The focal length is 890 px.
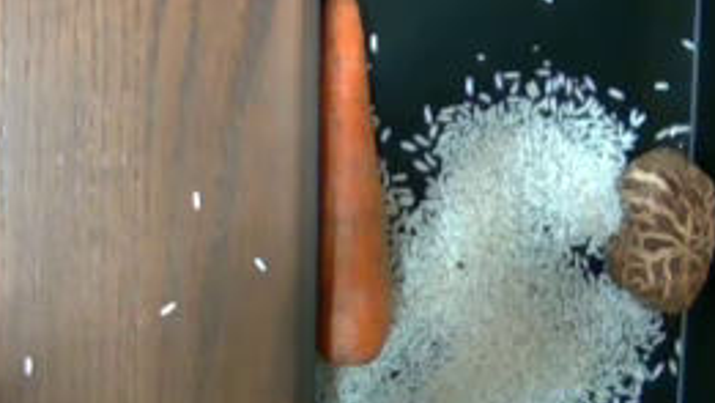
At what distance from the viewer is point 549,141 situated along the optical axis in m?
0.362

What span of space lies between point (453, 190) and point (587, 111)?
6.5 cm

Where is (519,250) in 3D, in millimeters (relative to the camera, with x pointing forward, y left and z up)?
(362, -62, -19)

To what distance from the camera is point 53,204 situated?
0.302 metres

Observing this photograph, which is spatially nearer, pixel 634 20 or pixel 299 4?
pixel 299 4

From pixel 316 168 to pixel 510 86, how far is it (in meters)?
0.090

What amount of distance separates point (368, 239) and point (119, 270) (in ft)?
0.293

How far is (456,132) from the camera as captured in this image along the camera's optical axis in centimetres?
34.8

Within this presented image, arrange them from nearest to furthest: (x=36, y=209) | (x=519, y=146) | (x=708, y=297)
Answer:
(x=36, y=209)
(x=519, y=146)
(x=708, y=297)

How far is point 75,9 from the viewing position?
0.298 m

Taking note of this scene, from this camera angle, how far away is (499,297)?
36.1cm

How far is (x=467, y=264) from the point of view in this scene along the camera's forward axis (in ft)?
1.162

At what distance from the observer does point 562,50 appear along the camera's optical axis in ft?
1.184

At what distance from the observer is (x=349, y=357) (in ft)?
1.048

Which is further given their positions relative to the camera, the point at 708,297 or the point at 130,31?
the point at 708,297

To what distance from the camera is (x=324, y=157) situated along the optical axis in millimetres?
314

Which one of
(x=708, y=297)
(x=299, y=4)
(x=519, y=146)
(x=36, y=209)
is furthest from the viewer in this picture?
(x=708, y=297)

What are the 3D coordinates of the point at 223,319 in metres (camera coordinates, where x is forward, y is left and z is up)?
(0.327, 0.050, -0.043)

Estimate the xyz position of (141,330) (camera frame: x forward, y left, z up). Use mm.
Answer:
(317, 79, -47)

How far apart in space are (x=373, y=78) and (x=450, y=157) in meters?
0.043

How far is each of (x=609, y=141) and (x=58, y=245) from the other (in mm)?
219

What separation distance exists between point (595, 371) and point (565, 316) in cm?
2.8

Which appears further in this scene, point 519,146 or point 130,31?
point 519,146
